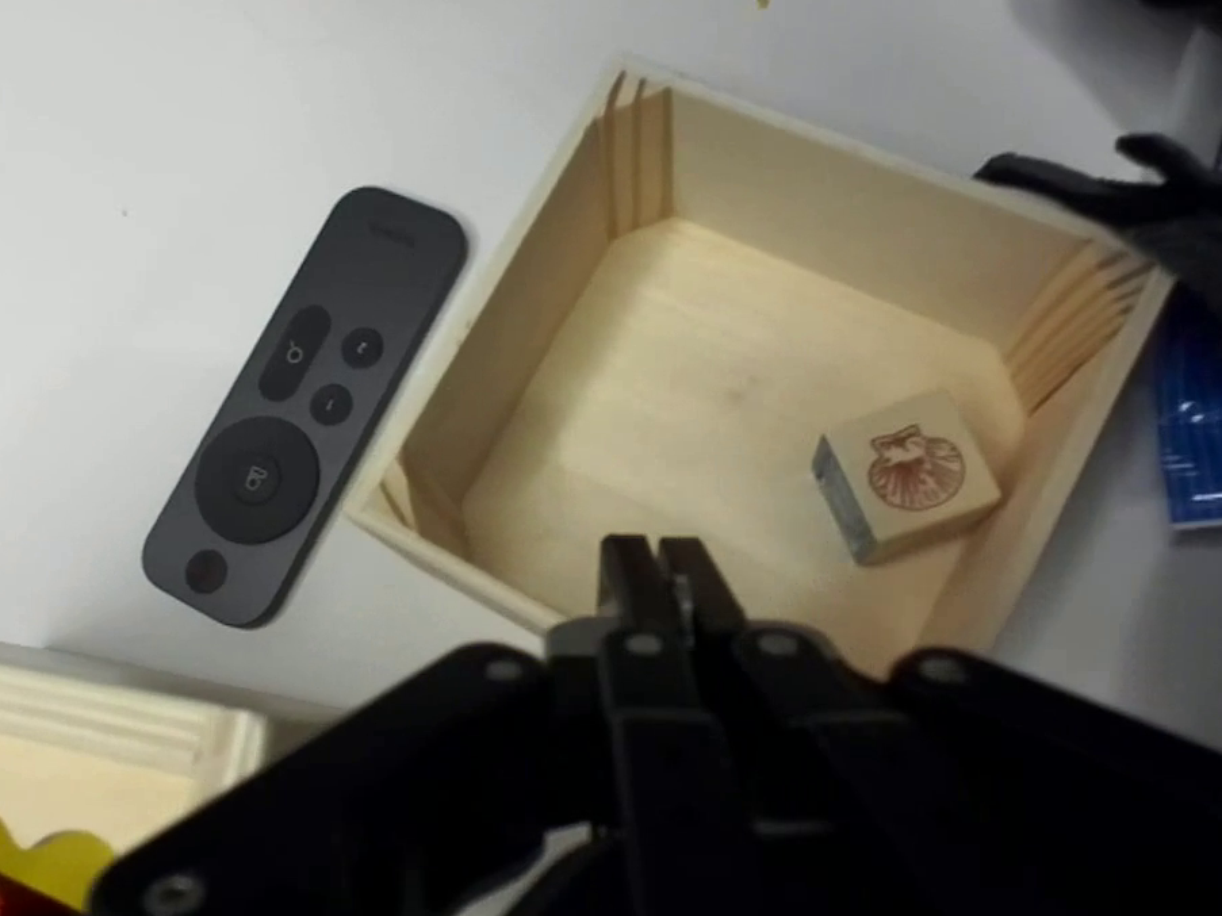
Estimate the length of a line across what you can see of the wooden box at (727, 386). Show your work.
Real size ≈ 13.1 cm
Edges: (483, 268), (1046, 541)
Size in the image = √((1046 - 483)² + (541 - 268)²) = 626 px
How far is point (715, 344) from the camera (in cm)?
27.8
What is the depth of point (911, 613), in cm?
24.9
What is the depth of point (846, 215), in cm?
24.7
